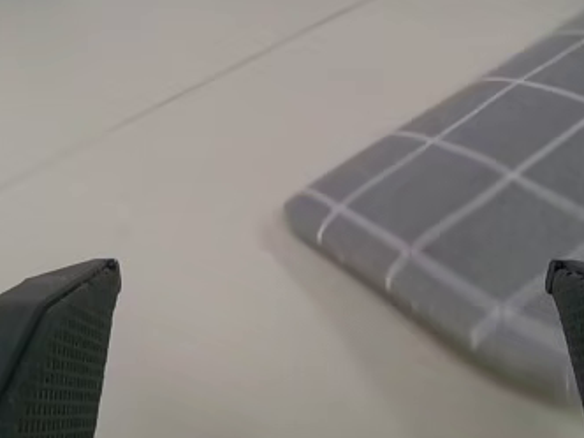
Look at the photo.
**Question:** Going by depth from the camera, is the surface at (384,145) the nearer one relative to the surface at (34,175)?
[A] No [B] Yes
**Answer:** B

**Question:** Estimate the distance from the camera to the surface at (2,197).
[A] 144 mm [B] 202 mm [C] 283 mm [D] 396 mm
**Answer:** C

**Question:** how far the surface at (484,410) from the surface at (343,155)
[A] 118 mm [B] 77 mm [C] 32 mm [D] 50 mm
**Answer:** A

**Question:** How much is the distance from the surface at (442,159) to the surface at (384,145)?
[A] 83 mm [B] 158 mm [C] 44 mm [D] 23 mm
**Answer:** D

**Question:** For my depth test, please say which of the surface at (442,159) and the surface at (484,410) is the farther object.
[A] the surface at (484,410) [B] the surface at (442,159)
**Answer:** B

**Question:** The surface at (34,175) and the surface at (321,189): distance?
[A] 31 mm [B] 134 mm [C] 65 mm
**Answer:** B

